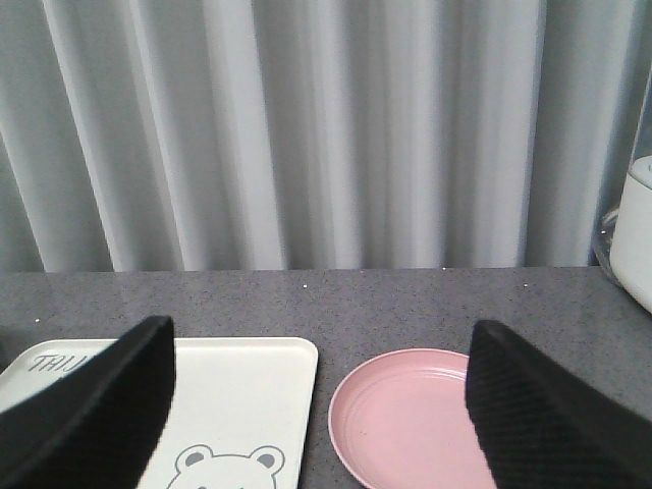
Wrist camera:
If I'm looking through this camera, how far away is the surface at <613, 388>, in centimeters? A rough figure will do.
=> 53 cm
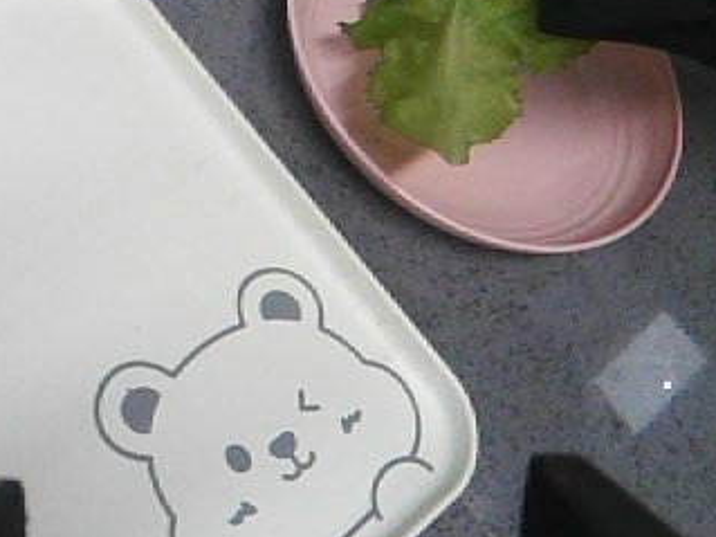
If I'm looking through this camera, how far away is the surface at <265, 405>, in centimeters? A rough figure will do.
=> 40 cm
